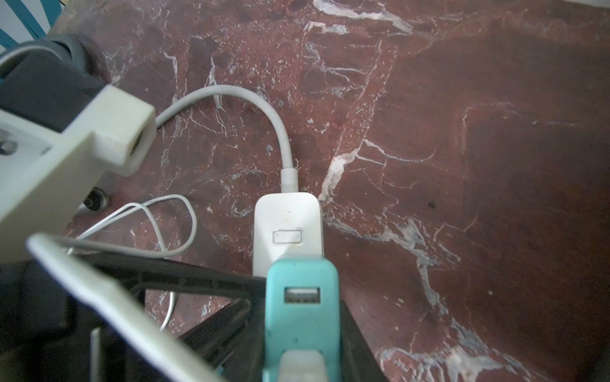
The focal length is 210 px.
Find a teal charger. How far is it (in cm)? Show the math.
Pixel: (301, 303)
Edge pixels: (265, 319), (339, 319)
Size in the image = 339 - 265 = 74 px
True size ≈ 2.5 cm
Distance from the camera = focal length * true size / size in the image = 210 * 2.5 / 74 = 7.1 cm
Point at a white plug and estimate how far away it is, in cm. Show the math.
Pixel: (289, 212)
Edge pixels: (253, 235), (322, 233)
Size in the image = sqrt((322 - 253)^2 + (235 - 233)^2) = 69 px
True size ≈ 4.1 cm
Distance from the camera = focal length * true size / size in the image = 210 * 4.1 / 69 = 12.5 cm
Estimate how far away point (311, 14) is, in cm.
18.5
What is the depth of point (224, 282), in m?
0.101
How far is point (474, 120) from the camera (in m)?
0.135
